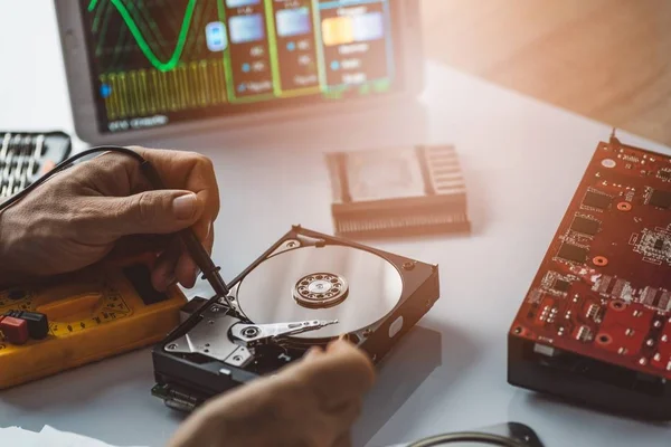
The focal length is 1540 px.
Input: Estimate the physical length of the open hard disk drive at (293, 314) from the picture.
A. 167mm
B. 263mm
Output: A. 167mm
Input: Measure the open hard disk drive at (293, 314) to the hard drive metal casing at (221, 376), straight line.
A. 64mm
B. 94mm
C. 44mm
Output: A. 64mm
